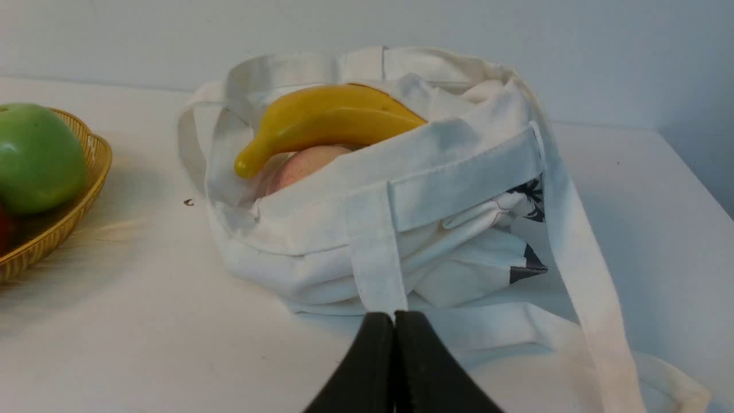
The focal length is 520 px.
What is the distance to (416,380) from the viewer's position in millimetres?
87

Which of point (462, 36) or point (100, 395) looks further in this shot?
point (462, 36)

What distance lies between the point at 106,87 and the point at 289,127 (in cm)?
36.9

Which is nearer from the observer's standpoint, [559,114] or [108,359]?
[108,359]

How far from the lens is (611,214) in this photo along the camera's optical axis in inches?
17.60

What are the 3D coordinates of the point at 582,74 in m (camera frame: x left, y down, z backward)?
(-0.217, -0.150, -0.554)

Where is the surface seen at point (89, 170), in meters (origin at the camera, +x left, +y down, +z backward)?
(0.222, -0.035, -0.402)

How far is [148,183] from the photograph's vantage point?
0.436 m

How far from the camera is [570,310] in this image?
1.157ft

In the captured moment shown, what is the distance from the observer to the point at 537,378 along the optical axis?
305mm

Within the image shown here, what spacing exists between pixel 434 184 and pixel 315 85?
0.468ft

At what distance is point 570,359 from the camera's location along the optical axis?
31.8 cm

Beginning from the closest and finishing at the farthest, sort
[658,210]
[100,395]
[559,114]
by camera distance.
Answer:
[100,395] → [658,210] → [559,114]

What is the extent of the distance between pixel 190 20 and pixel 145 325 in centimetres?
34.0

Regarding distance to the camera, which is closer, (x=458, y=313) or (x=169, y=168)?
(x=458, y=313)

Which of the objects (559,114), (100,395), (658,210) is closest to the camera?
(100,395)

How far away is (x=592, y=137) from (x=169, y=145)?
43.5 cm

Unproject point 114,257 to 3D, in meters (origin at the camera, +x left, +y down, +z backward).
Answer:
(0.183, 0.029, -0.364)

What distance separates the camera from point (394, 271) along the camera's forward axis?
268 mm

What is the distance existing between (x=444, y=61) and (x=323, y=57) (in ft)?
0.287

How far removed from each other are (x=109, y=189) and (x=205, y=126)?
14.1 centimetres

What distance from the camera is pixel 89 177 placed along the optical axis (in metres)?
0.400

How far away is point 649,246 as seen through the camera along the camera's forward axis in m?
0.415
